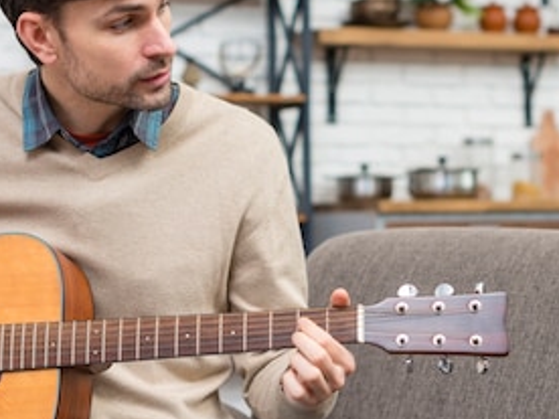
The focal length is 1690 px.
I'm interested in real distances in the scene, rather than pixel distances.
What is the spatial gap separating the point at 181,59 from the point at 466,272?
3871 mm

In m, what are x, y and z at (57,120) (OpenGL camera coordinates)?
(-0.30, 0.12, -2.37)

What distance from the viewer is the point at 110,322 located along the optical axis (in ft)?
7.06

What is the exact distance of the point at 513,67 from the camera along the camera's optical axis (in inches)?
272

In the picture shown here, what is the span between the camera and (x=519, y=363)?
2423 mm

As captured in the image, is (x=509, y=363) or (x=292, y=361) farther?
(x=509, y=363)

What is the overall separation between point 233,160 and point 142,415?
372 mm

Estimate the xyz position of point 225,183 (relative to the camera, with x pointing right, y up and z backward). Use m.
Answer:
(-0.07, 0.04, -2.33)

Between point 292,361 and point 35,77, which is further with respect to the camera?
point 35,77

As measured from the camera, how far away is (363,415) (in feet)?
8.69

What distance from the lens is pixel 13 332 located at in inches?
86.8

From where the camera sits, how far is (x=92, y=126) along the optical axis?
2.37 meters

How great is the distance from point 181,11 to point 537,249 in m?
3.96

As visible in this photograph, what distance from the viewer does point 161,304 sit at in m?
2.27

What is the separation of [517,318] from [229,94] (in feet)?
12.5

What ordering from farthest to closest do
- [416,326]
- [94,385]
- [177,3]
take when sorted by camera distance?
1. [177,3]
2. [94,385]
3. [416,326]

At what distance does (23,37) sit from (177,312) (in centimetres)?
44

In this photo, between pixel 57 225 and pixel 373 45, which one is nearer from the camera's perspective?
pixel 57 225

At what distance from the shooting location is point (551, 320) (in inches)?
94.5

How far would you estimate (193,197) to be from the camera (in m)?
2.31

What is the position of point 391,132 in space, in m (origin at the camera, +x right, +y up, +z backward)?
(0.44, 0.30, -6.67)

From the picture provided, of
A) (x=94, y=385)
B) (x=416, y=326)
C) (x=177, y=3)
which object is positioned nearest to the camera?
(x=416, y=326)

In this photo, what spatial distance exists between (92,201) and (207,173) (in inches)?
6.3
